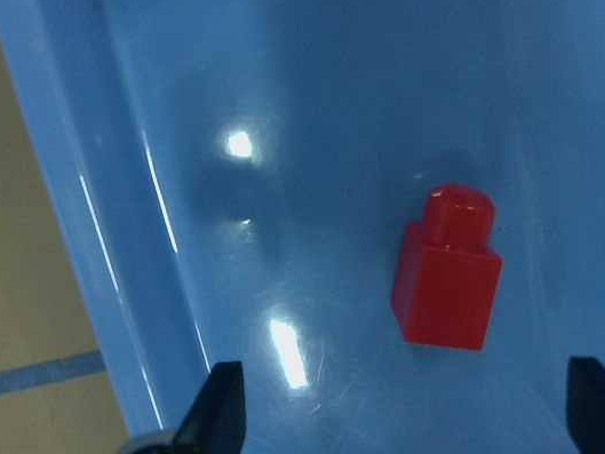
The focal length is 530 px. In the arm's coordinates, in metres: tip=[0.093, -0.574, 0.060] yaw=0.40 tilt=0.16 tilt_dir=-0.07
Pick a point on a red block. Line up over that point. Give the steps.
Red block: at (445, 283)
Spot straight below the gripper: (370, 291)
Error right in the image ≈ 0.023 m
Error up in the image ≈ 0.014 m
Image right, in the arm's axes = (cos(yaw), sin(yaw)) = (cos(0.40), sin(0.40)) = (0.921, 0.389)
Image up, in the arm's axes = (-sin(yaw), cos(yaw)) = (-0.389, 0.921)
Move = error right × image right + error up × image up = 0.023 × (0.921, 0.389) + 0.014 × (-0.389, 0.921) = (0.016, 0.022) m
New position = tip + move = (0.093, -0.574) + (0.016, 0.022) = (0.109, -0.552) m
Distance to move = √(0.016² + 0.022²) = 0.027 m
Lined up to begin with (within 0.02 m)? 0.027 ≥ 0.02, so no
